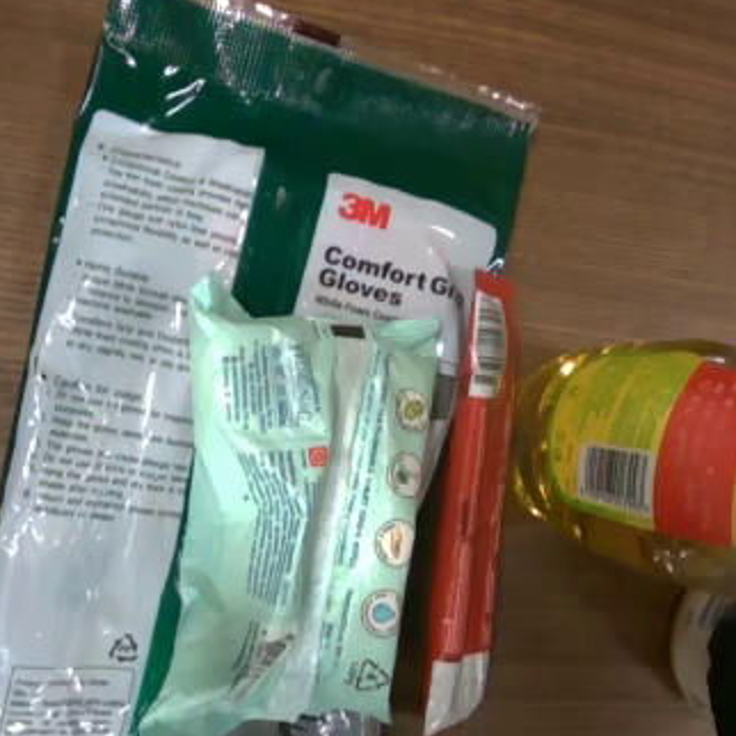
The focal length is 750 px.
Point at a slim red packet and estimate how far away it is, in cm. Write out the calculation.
Pixel: (462, 600)
Edges: (450, 725), (495, 275)
Size in pixels = √((495 − 450)² + (725 − 275)²) = 452 px
Real size ≈ 14.3 cm
Depth = focal length × real size ÷ size in pixels = 750 × 14.3 ÷ 452 = 23.7 cm
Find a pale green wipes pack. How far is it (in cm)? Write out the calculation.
Pixel: (314, 387)
Edges: (268, 717), (316, 320)
Size in pixels = √((316 − 268)² + (717 − 320)²) = 400 px
Real size ≈ 10.7 cm
Depth = focal length × real size ÷ size in pixels = 750 × 10.7 ÷ 400 = 20.1 cm
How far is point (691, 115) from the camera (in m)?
0.271
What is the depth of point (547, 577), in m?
0.259
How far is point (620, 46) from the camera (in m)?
0.264
